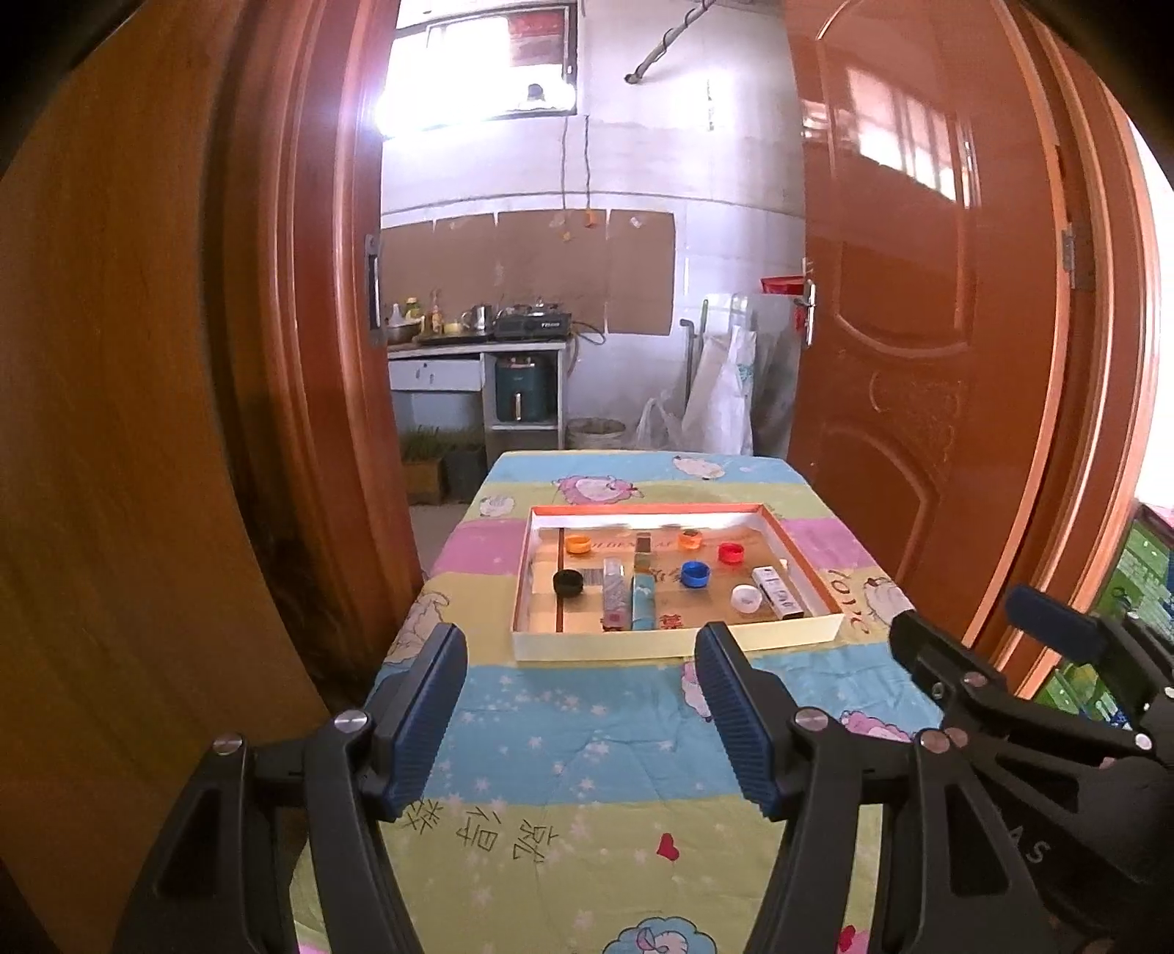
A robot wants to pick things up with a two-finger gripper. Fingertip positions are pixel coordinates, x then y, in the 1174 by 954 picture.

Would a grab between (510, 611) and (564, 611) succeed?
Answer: No

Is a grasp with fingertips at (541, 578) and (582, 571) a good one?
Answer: No

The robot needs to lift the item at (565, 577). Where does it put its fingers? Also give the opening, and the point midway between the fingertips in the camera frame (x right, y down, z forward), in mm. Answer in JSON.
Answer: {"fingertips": [[544, 588], [594, 587]], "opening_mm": 50, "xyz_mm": [-14, 75, 447]}

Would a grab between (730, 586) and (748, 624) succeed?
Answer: Yes

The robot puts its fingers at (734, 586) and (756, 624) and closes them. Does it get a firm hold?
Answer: Yes

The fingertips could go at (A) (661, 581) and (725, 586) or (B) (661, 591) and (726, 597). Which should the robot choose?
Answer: A

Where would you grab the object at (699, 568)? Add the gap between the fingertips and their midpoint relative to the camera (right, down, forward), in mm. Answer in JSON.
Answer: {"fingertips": [[670, 578], [716, 583]], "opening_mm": 49, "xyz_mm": [115, 71, 456]}

